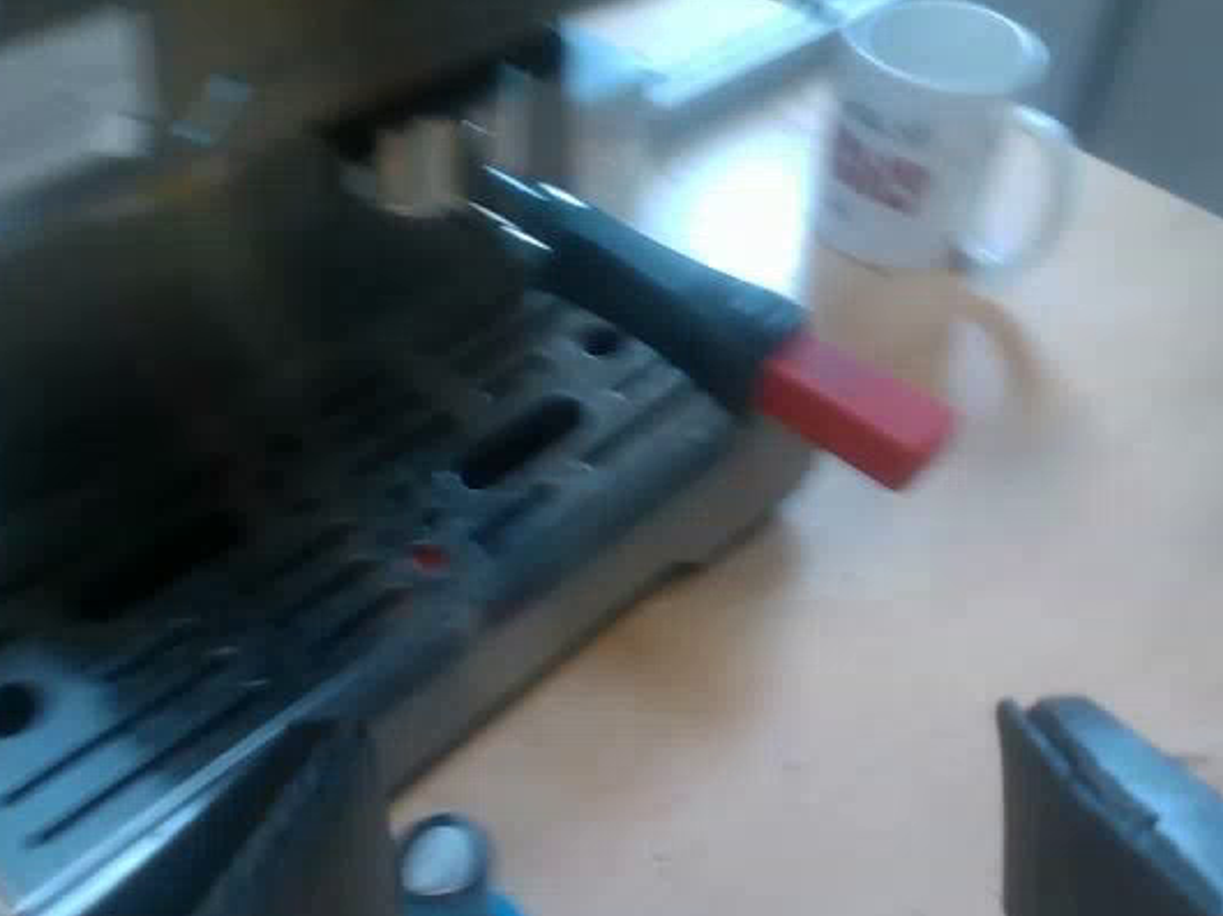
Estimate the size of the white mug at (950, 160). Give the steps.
True size ≈ 11.5 cm
Edge pixels: (932, 266), (977, 5)
Size in pixels = √((977 − 932)² + (266 − 5)²) = 265 px
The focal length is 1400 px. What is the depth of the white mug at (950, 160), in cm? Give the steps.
Depth = focal length × true size ÷ size in pixels = 1400 × 11.5 ÷ 265 = 60.8 cm
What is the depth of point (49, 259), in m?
0.377
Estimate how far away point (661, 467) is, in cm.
45.0
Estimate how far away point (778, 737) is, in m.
0.446
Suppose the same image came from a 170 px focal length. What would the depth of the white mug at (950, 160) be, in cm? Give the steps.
Depth = focal length × true size ÷ size in pixels = 170 × 11.5 ÷ 265 = 7.4 cm
